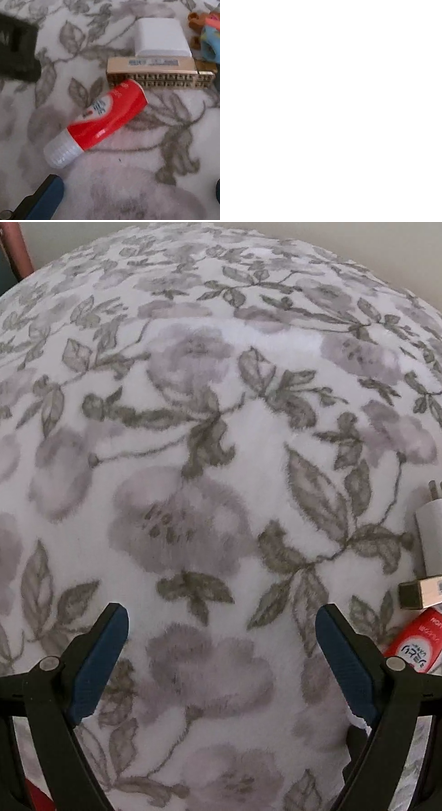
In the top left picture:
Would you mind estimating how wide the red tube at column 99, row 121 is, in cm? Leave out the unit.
2.0
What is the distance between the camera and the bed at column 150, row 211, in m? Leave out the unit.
0.103
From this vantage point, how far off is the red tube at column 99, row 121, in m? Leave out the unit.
0.106
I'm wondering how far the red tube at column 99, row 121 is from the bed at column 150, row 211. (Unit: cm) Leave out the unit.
6.2
